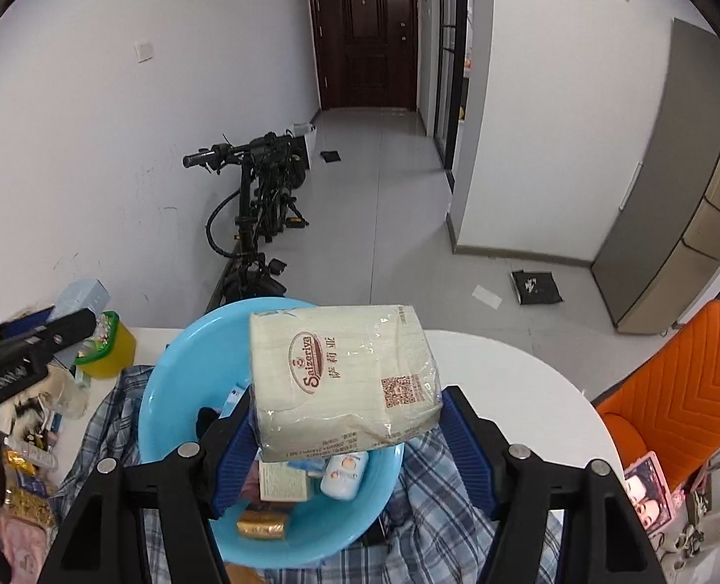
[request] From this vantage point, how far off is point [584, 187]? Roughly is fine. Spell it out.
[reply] one hundred nineteen centimetres
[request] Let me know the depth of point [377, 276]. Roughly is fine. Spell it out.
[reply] one hundred fifty-six centimetres
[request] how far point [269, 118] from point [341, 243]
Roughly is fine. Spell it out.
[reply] one hundred twenty centimetres
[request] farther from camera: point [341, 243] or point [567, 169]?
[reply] point [341, 243]
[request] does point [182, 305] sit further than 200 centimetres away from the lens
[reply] no
